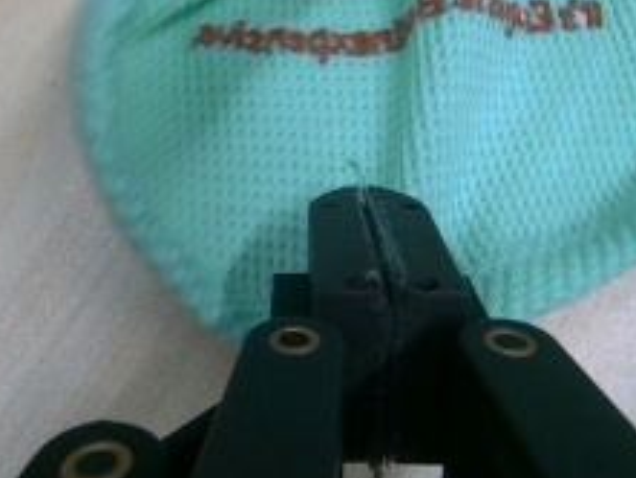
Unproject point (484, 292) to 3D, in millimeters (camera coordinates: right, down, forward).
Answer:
(26, 8, 97)

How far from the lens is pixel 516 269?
0.100 meters

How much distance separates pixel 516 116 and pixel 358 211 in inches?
1.48

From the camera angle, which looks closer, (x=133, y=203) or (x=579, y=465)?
(x=579, y=465)

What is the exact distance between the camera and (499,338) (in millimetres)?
72

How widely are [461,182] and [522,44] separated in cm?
3.1

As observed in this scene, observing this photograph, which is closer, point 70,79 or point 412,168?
point 412,168

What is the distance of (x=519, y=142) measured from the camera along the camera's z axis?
0.349ft

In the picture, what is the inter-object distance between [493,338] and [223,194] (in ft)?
0.154

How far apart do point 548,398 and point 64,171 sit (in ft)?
0.302

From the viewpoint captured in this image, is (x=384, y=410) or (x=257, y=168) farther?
(x=257, y=168)

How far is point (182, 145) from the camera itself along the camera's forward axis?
9.9 cm

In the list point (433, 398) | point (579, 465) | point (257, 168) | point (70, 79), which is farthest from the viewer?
point (70, 79)

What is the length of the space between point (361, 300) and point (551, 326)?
0.154 ft

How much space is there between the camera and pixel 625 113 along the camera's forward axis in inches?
4.97

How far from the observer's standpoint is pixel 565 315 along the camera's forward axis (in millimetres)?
113

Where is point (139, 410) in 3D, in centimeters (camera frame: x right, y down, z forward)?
(-3.0, 2.9, 10.6)

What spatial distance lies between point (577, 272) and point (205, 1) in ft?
0.266

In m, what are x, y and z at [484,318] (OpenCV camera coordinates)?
(0.020, 0.009, 0.074)

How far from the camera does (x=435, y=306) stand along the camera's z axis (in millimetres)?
75

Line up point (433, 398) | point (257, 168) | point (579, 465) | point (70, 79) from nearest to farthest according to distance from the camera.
point (579, 465)
point (433, 398)
point (257, 168)
point (70, 79)

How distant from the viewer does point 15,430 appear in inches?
4.09

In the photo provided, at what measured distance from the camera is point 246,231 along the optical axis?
97 mm
